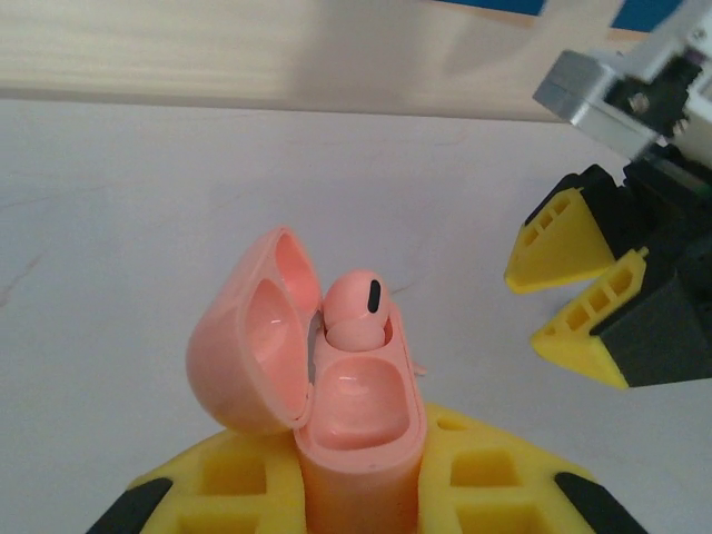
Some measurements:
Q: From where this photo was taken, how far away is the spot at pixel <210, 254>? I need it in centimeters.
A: Its depth is about 33.4 cm.
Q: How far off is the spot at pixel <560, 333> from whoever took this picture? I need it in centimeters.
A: Somewhere near 19.0 cm.
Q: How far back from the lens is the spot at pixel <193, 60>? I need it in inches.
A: The depth is 18.8 in.
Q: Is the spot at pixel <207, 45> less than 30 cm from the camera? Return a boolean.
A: False
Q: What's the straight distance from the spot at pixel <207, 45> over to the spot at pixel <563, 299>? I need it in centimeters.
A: Around 44.5 cm.
